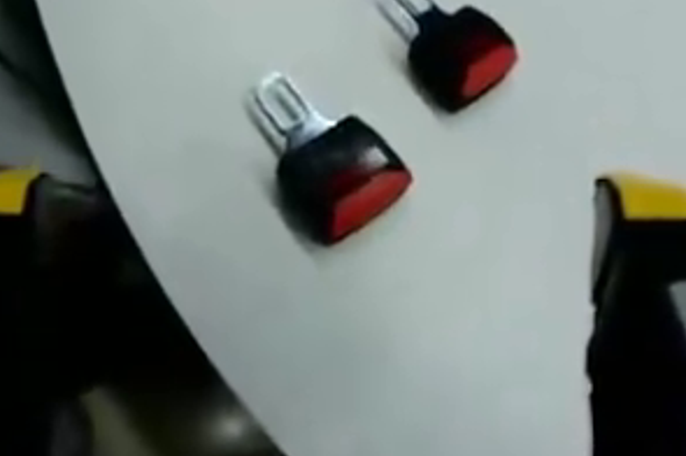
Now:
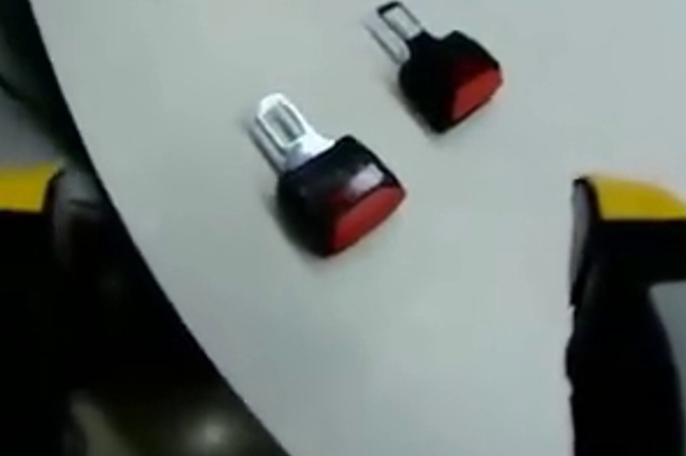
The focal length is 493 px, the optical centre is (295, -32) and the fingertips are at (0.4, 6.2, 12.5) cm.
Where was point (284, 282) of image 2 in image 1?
[285, 270]
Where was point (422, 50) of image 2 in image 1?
[431, 26]
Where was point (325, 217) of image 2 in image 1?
[327, 202]
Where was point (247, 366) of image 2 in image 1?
[245, 361]
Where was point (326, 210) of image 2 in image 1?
[328, 195]
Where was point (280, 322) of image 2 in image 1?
[278, 314]
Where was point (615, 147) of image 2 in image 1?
[632, 132]
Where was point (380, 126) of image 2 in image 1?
[386, 106]
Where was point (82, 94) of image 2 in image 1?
[78, 77]
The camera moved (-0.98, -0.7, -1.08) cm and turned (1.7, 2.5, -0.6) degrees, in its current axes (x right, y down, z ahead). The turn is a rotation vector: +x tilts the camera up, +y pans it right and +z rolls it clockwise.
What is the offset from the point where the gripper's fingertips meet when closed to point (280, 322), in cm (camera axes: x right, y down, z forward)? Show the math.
Same point in image 1: (278, 314)
Lens distortion: noticeable, but triangulation still works here
Without the rotation = (278, 314) rotated by (-1.7, -2.5, 0.6) degrees = (252, 337)
Disparity in x = 252 − 280 = -28 px
Pixels from centre = 252 − 295 = -43 px
Depth = (focal length × move right − pixels from centre × move ahead) ÷ disparity = (493 × (-0.98) − (-43) × (-1.08)) ÷ (-28) = (-483.14 − 46.44) ÷ (-28) = -529.58 ÷ (-28) = 18.9 cm
Right of the camera ≈ -0.7 cm
Down from the camera ≈ 16.8 cm
From the fingertips = (right, down, depth) − fingertips = (-0.7, 16.8, 18.9) − (0.4, 6.2, 12.5) = (-1.1, 10.6, 6.4) cm
Would the fingertips close on that exact spot? no
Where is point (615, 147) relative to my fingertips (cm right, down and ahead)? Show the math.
Same point in image 1: (632, 132)
Lens distortion: too large to triangulate
Depth ≈ 25.8 cm
Right of the camera ≈ 21.0 cm
Down from the camera ≈ 11.8 cm
From the fingertips = (right, down, depth) − fingertips = (21.0, 11.8, 25.8) − (0.4, 6.2, 12.5) = (20.6, 5.6, 13.3) cm
Would the fingertips close on that exact spot? no
